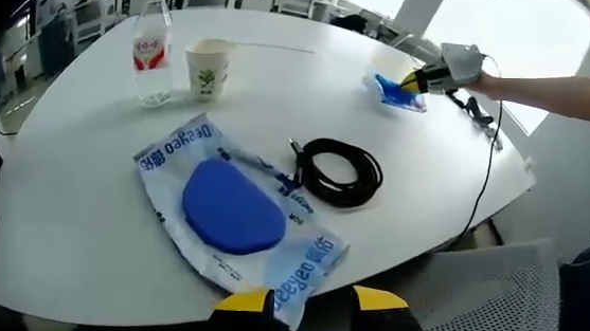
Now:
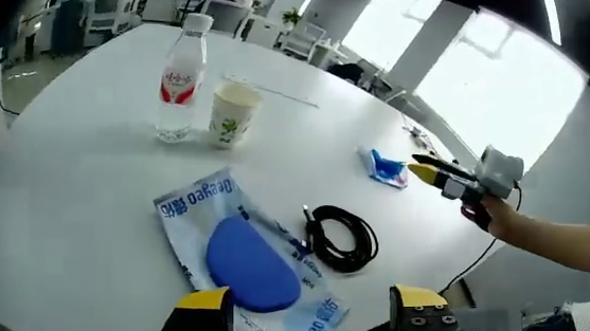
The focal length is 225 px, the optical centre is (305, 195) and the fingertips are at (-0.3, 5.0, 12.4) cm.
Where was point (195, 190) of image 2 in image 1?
[172, 140]
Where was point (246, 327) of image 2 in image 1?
[218, 270]
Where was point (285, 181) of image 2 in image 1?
[273, 120]
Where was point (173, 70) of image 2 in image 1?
[140, 39]
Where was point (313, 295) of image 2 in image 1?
[302, 233]
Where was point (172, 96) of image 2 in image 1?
[144, 63]
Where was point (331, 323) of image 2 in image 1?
[322, 264]
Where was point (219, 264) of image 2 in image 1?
[196, 208]
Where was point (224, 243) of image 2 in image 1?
[201, 186]
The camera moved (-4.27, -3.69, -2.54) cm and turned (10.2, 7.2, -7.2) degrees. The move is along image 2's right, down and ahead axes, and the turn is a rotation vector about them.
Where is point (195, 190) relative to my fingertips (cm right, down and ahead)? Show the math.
In image 1: (172, 140)
Lens distortion: too large to triangulate
Depth by eye ~ 21.6 cm
Right of the camera ~ -11.5 cm
Down from the camera ~ -0.5 cm
From the fingertips = (right, down, depth) - fingertips = (-11.5, -0.5, 21.6) - (-0.3, 5.0, 12.4) = (-11.2, -5.5, 9.2) cm
Between the fingers? no
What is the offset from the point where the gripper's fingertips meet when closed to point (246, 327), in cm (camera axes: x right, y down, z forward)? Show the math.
In image 1: (218, 270)
Lens distortion: large, but it mostly cancels out here
Without the rotation = (218, 270) rotated by (-10.2, -7.2, 7.2) degrees = (162, 309)
Disparity in x = 162 - 246 = -84 px
Pixels from centre = 162 - 305 = -143 px
Depth = (focal length * move right - pixels from centre * move ahead) / disparity = (225 * (-4.27) - (-143) * (-2.54)) / (-84) = (-960.75 - 363.22) / (-84) = -1323.97 / (-84) = 15.8 cm
Right of the camera ~ -4.8 cm
Down from the camera ~ 10.9 cm
From the fingertips = (right, down, depth) - fingertips = (-4.8, 10.9, 15.8) - (-0.3, 5.0, 12.4) = (-4.5, 5.9, 3.4) cm
Between the fingers? no
